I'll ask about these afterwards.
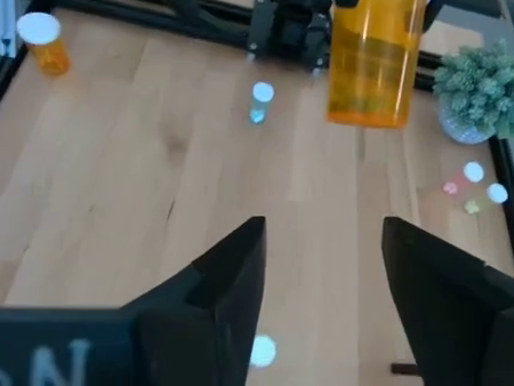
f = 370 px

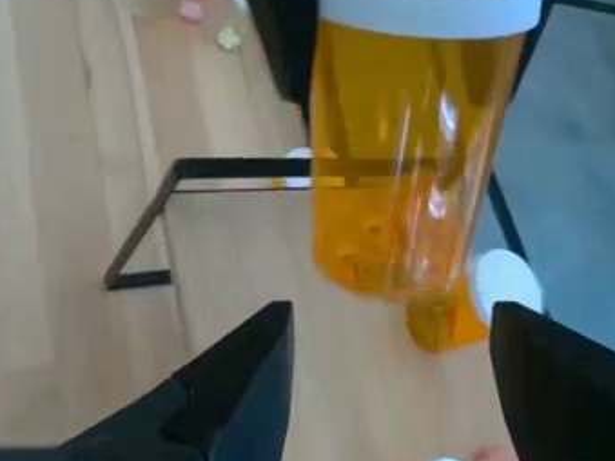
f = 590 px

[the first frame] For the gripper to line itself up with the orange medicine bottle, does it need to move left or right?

right

